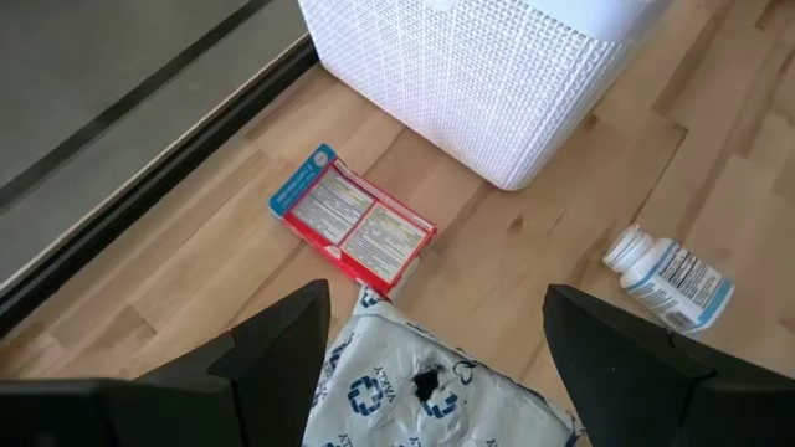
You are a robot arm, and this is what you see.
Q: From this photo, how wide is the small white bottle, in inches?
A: 2
